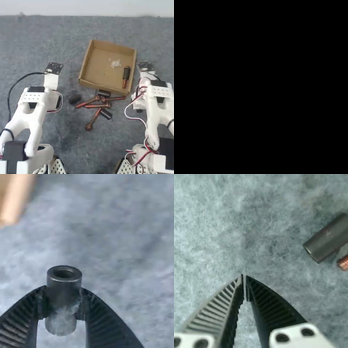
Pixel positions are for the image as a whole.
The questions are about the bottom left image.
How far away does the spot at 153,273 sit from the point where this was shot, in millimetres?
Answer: 139 mm
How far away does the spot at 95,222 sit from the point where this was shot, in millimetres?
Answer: 125 mm
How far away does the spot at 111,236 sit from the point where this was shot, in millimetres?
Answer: 129 mm
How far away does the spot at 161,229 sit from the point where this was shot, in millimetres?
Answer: 128 mm
